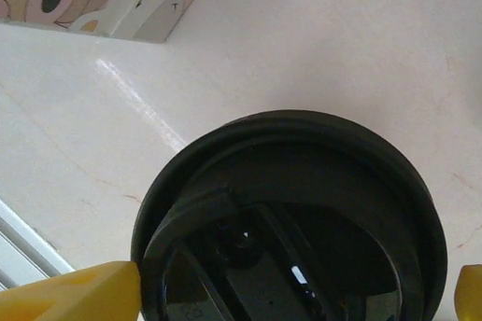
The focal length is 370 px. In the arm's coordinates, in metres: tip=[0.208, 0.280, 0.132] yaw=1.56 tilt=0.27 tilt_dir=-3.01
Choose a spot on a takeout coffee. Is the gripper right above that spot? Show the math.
Takeout coffee: pixel (290, 247)
Spot straight below the gripper: (298, 280)
Error right in the image ≈ -0.002 m
Error up in the image ≈ 0.014 m
Image right, in the arm's axes = (cos(yaw), sin(yaw)) = (cos(1.56), sin(1.56)) = (0.011, 1.000)
Image up, in the arm's axes = (-sin(yaw), cos(yaw)) = (-1.000, 0.011)
Move = error right × image right + error up × image up = -0.002 × (0.011, 1.000) + 0.014 × (-1.000, 0.011) = (-0.014, -0.002) m
Target = tip + move = (0.208, 0.280) + (-0.014, -0.002) = (0.194, 0.278) m
Length of the move = √((-0.014)² + (-0.002)²) = 0.014 m
Lined up (within 0.02 m)? 0.014 < 0.02, so yes
